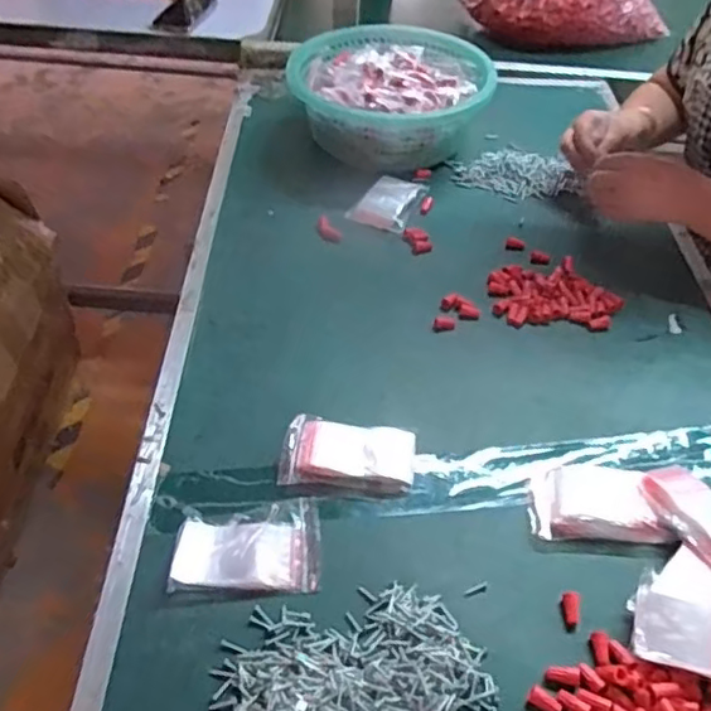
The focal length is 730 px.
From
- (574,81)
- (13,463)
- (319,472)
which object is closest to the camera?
(319,472)

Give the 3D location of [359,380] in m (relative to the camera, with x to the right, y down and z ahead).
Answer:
(0.004, 0.025, 0.726)

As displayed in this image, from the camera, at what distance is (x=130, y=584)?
555 millimetres

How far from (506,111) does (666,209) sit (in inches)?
17.30

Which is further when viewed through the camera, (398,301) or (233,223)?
(233,223)

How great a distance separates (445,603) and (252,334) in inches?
13.43

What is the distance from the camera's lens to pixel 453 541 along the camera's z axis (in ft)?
1.919

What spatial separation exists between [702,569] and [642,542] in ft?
0.155

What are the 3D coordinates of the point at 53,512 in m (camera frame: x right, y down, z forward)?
(-0.600, 0.312, 1.447)

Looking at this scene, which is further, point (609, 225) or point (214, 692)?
point (609, 225)

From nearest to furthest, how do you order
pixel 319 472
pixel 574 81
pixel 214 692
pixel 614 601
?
pixel 214 692
pixel 614 601
pixel 319 472
pixel 574 81

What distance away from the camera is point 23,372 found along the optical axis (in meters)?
1.325

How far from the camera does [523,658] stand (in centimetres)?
53.0

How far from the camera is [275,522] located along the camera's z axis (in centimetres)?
58.8

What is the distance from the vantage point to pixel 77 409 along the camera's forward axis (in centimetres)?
161.6

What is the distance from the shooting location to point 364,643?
0.525 m

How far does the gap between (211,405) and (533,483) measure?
30.3 centimetres

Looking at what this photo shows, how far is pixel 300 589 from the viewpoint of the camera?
555 millimetres

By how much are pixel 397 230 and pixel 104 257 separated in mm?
1618

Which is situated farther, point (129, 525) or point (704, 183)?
point (704, 183)

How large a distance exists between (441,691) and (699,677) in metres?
0.186

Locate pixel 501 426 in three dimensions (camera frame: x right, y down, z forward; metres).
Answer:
(0.138, 0.068, 0.692)

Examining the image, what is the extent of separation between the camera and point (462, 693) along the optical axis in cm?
50.2
